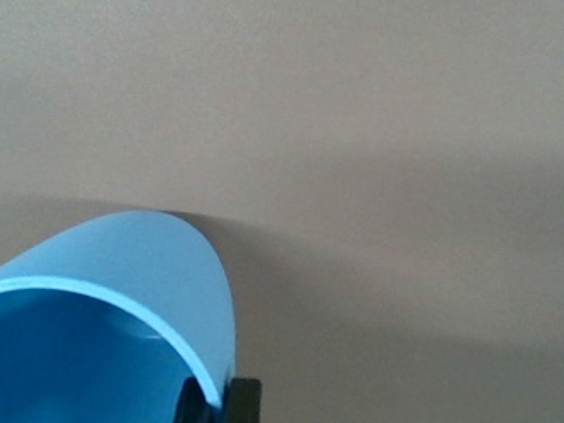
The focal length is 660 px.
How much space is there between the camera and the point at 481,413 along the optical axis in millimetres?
255

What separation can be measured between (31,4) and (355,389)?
186 mm

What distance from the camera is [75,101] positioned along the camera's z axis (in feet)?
0.772

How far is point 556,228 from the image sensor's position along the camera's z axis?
0.777ft

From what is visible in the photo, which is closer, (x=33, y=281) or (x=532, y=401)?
(x=33, y=281)

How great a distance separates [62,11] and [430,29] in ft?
0.425

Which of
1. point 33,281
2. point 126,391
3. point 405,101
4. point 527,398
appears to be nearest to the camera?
point 33,281

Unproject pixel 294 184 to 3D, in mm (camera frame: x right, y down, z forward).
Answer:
(5, -10, 238)

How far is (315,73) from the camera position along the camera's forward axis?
0.750ft

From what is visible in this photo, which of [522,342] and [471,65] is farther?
[522,342]

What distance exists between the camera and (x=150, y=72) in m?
0.231

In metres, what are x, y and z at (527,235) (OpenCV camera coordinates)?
(0.088, 0.008, 0.238)

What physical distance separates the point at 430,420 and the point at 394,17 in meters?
0.151

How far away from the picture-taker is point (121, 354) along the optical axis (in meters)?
0.221

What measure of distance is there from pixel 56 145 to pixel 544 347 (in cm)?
19.5

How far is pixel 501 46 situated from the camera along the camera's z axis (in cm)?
22.3

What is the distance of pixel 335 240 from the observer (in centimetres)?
24.2

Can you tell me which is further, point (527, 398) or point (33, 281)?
point (527, 398)

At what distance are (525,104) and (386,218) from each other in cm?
6.2

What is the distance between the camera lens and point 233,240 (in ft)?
0.801

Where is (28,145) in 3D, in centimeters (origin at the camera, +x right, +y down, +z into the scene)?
(-9.4, -2.5, 24.0)

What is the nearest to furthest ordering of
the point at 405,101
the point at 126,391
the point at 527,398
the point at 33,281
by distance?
the point at 33,281
the point at 126,391
the point at 405,101
the point at 527,398

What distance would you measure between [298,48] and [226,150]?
0.044m
